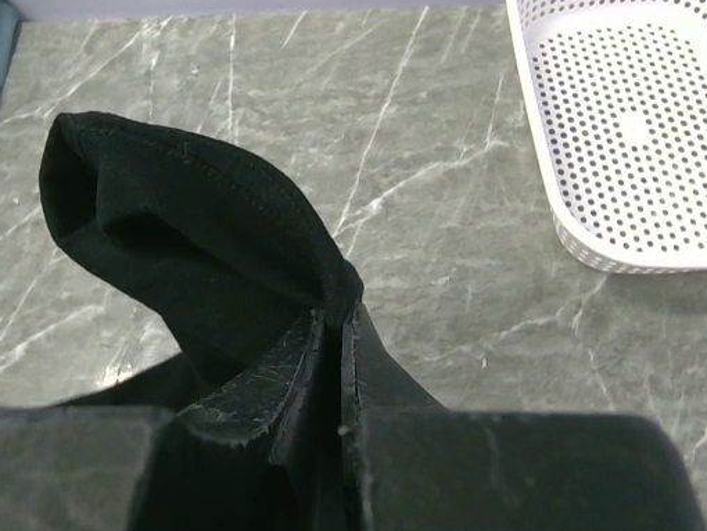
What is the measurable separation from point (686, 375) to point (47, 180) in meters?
0.48

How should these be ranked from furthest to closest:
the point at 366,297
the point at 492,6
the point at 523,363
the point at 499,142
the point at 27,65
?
the point at 27,65 → the point at 492,6 → the point at 499,142 → the point at 366,297 → the point at 523,363

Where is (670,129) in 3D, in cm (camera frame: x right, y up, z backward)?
(31.4, 13.5, -53.0)

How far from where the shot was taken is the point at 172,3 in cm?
67.8

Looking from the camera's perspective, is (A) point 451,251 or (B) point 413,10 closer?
(A) point 451,251

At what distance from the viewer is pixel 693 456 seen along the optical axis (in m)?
0.43

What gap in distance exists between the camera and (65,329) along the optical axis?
21.38 inches

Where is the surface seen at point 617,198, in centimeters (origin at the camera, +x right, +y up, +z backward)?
(25.0, 6.3, -51.1)

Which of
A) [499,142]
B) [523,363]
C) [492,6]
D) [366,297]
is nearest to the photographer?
[523,363]

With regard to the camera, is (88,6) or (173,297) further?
(88,6)

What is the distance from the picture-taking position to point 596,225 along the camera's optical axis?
506 millimetres

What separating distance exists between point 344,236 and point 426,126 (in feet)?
0.49

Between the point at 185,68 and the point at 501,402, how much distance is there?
0.52 meters

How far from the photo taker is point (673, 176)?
20.16 inches

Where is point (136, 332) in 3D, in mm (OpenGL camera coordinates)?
(-211, -64, -531)

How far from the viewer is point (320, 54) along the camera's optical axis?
632mm

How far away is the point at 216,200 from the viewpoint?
143mm

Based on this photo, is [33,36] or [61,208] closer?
[61,208]

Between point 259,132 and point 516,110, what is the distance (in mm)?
278

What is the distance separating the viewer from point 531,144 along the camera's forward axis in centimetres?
55.0

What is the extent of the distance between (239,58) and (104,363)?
1.237 feet

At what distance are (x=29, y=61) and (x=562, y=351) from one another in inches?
28.46

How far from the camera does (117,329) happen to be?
536 millimetres
